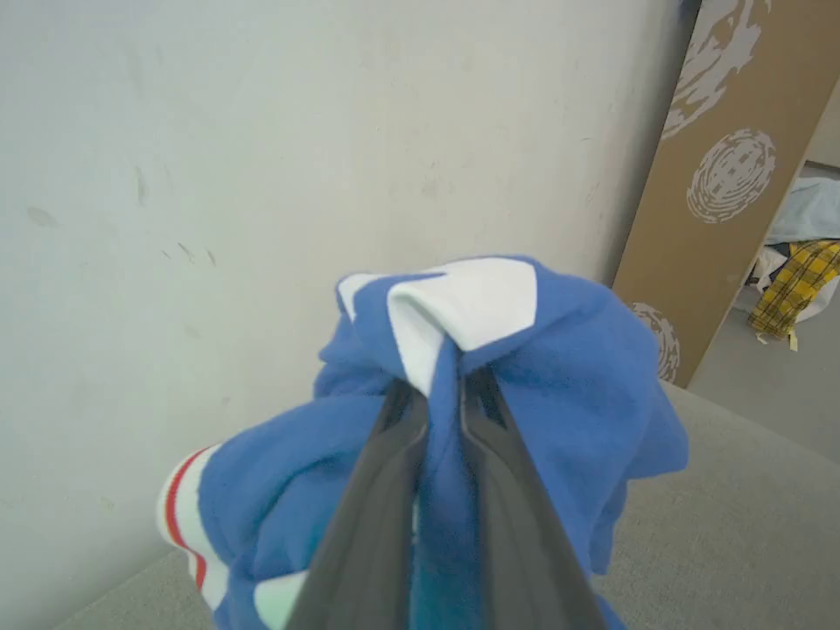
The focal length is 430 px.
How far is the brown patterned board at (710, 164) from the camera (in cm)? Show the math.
True size ≈ 24.2 cm
Edge pixels: (660, 143), (783, 196)
Size in pixels = sqrt((783 - 660)^2 + (196 - 143)^2) = 134 px
Distance = focal length * true size / size in pixels = 430 * 24.2 / 134 = 77.7 cm
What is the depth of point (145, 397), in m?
0.36
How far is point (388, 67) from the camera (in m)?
0.39
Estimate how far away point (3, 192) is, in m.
0.24
